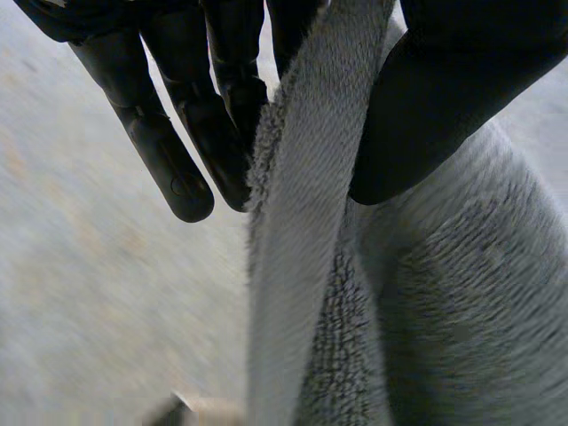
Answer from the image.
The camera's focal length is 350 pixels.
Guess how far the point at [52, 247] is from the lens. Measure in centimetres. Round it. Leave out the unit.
51

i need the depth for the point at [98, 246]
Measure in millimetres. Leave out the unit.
521

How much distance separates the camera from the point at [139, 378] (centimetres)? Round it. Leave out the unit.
49

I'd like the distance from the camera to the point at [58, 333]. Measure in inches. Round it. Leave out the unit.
19

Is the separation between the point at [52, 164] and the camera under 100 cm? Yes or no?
yes

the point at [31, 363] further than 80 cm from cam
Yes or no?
no

